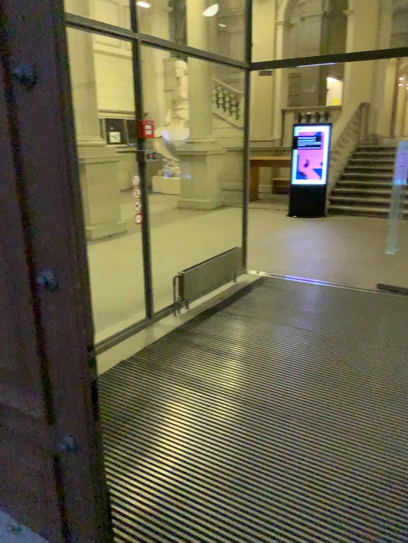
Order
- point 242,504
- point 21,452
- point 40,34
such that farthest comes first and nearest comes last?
1. point 242,504
2. point 21,452
3. point 40,34

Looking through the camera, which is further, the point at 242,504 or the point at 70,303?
the point at 242,504

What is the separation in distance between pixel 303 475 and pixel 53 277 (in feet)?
5.40

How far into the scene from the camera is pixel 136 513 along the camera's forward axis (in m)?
1.99

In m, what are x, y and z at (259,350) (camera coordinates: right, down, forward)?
(0.44, 0.66, 3.50)

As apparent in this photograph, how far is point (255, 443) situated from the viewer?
95.6 inches

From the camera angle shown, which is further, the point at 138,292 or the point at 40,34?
the point at 138,292

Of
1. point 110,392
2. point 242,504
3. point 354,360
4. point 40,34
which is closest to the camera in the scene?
point 40,34

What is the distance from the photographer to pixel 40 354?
1.37m

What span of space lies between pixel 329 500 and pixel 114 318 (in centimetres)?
256

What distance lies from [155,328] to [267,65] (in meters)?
3.02

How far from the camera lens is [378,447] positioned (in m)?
2.38

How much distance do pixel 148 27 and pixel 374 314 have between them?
3.15 m

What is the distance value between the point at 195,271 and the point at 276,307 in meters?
0.87

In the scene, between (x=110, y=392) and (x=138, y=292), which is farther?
(x=138, y=292)

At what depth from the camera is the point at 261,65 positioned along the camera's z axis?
478cm

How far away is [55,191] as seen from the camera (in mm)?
1124

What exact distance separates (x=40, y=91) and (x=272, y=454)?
2.03m

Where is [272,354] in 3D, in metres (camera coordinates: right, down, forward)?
(0.52, 0.67, 3.42)

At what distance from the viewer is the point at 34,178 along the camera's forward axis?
1173 millimetres

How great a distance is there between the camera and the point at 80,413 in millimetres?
1310

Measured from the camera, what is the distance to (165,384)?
9.94 feet

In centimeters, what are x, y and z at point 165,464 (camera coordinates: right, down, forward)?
(-19, 100, 228)
